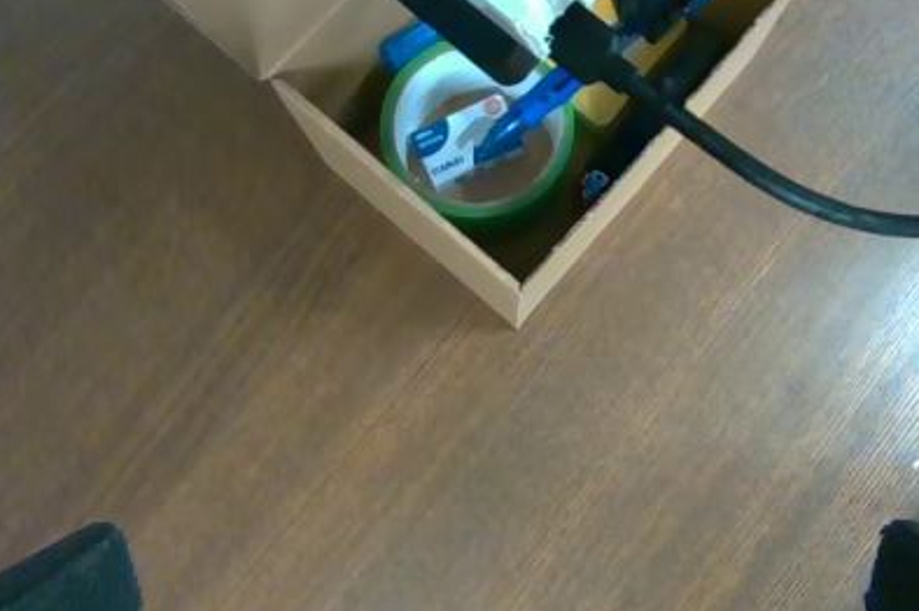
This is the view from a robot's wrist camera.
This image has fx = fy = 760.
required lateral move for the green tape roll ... Left
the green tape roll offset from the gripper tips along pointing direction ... 0.305 m
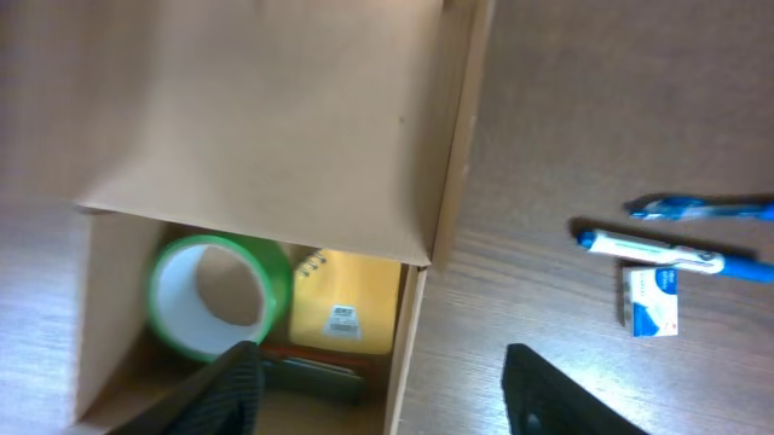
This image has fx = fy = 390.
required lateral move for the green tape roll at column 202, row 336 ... Left
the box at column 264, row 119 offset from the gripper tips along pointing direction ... 0.133 m
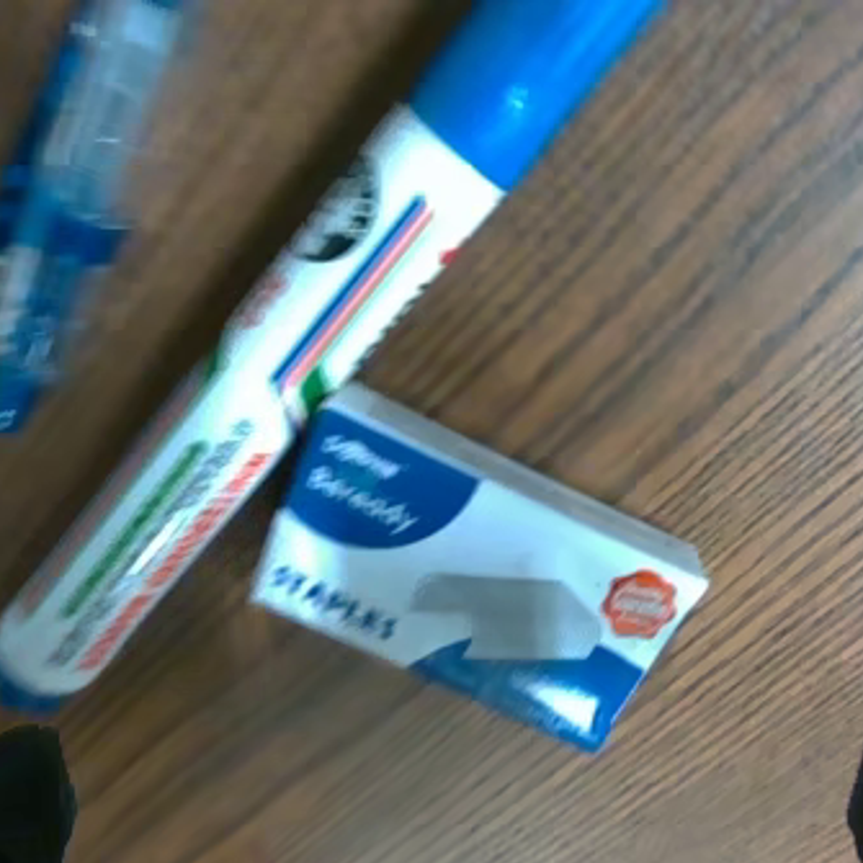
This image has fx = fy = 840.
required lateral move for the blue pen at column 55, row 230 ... Left
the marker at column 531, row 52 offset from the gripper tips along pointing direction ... 0.023 m
